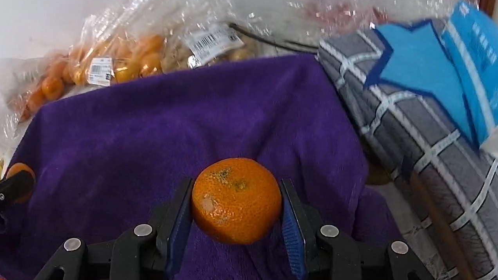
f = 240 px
Q1. Would the purple towel located at column 110, row 153 get closer to the centre if the camera's view shifted left?
[A] no
[B] yes
A1. B

Q2. If you stood in front of the camera looking at it, would the purple towel located at column 110, row 153 be on your right?
[A] no
[B] yes
A2. B

